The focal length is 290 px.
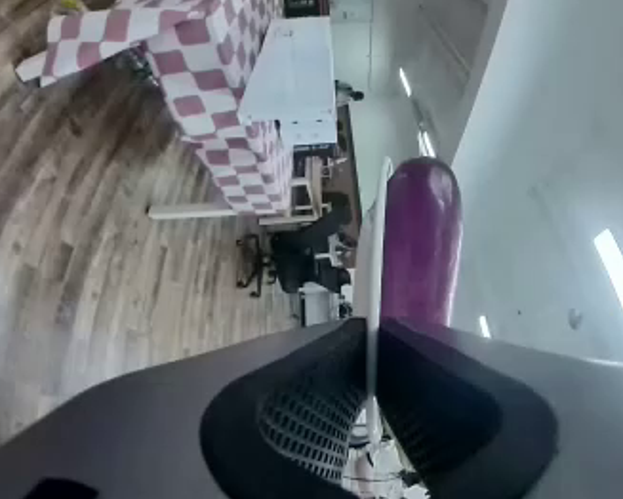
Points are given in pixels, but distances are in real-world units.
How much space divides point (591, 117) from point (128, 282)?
12.916 ft

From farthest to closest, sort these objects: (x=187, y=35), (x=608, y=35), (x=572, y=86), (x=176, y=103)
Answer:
(x=572, y=86) → (x=608, y=35) → (x=176, y=103) → (x=187, y=35)

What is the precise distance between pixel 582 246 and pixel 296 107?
3.371m

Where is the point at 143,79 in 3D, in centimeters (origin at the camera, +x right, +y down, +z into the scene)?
(-95.0, -85.4, 131.3)

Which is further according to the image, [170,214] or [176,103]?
[170,214]

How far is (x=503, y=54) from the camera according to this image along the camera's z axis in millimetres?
1450

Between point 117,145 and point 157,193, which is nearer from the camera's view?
point 117,145

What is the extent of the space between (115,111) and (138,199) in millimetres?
445

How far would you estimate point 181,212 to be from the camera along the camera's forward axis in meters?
1.460

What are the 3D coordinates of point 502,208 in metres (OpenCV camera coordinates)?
(2.631, -0.469, 3.446)

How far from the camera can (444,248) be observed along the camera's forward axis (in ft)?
0.438

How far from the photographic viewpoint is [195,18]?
1.700 ft

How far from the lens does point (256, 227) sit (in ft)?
11.078

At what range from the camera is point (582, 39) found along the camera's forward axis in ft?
3.911

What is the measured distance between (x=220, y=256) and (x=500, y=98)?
105.87 inches

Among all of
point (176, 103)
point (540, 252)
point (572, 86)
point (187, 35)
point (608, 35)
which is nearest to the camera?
point (187, 35)

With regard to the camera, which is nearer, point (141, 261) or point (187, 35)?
point (187, 35)

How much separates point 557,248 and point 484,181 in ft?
3.999

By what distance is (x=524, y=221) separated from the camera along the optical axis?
3.263 meters

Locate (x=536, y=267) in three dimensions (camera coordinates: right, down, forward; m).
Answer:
(2.908, 0.389, 3.165)

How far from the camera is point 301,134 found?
3.910 ft

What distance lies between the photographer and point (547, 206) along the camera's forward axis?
2.719 m

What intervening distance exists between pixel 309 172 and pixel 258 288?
1289mm
